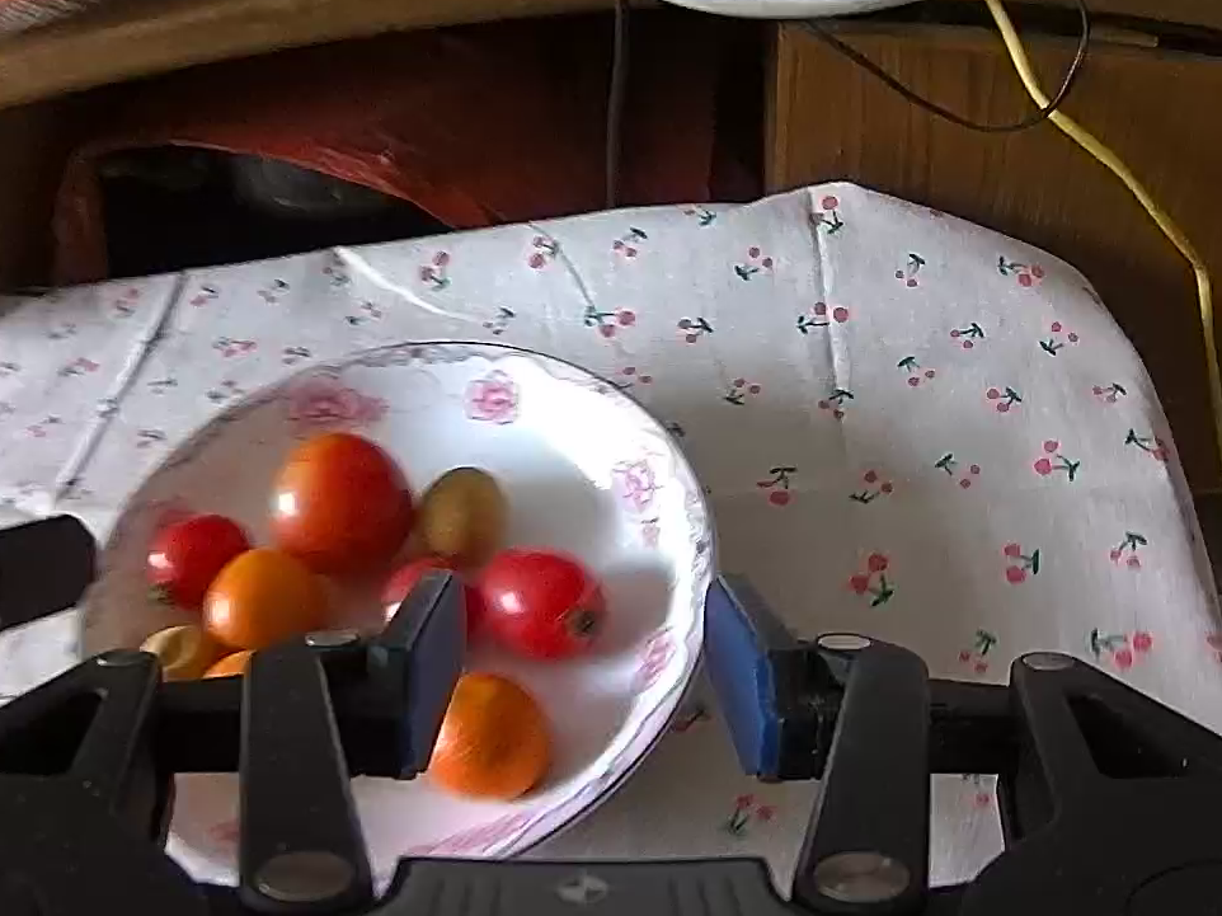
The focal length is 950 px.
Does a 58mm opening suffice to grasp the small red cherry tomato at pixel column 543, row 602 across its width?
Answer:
yep
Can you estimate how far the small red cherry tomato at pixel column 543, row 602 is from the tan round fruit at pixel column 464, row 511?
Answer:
41mm
